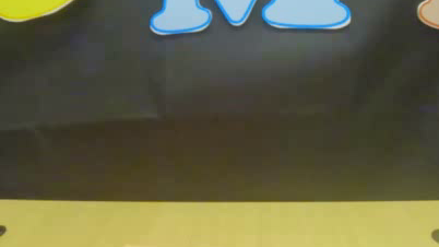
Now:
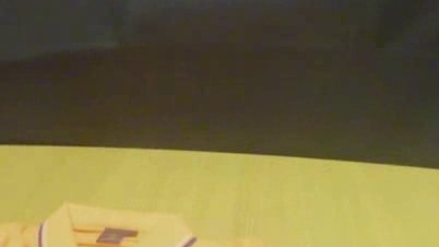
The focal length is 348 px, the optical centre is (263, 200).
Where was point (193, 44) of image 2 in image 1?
[215, 117]
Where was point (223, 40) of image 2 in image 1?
[237, 113]
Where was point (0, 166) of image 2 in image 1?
[54, 216]
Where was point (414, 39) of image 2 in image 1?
[384, 100]
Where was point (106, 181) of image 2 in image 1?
[153, 227]
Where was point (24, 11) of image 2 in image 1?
[68, 85]
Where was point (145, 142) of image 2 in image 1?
[179, 195]
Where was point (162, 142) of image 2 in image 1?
[193, 195]
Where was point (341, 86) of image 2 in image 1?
[330, 143]
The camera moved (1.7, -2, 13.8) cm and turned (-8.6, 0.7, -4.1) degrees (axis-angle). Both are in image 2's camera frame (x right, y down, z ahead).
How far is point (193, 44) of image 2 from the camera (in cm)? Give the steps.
Match in image 1: (215, 117)
Lens distortion: too large to triangulate
Depth: about 41.7 cm
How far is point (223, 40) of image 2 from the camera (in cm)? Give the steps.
Match in image 1: (237, 113)
Lens distortion: too large to triangulate
Depth: about 41.5 cm
